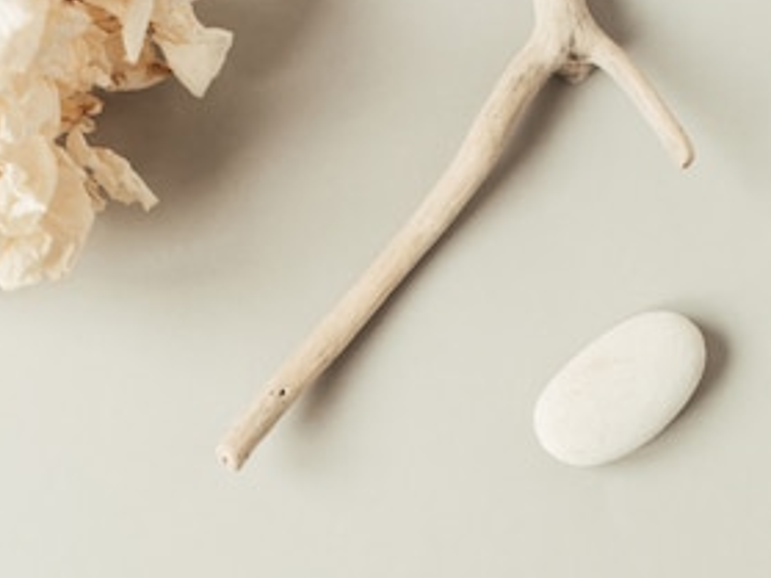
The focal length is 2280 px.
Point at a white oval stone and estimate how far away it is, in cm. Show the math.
Position in the image: (620, 388)
Endpoints: (548, 449), (695, 327)
Size in pixels = sqrt((695 - 548)^2 + (449 - 327)^2) = 191 px
Actual size ≈ 5.9 cm
Distance = focal length * actual size / size in pixels = 2280 * 5.9 / 191 = 70.4 cm
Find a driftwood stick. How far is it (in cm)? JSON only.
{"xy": [490, 123], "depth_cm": 69.2}
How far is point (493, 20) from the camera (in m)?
0.71
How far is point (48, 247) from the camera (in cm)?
66.4
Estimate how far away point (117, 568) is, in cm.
72.1
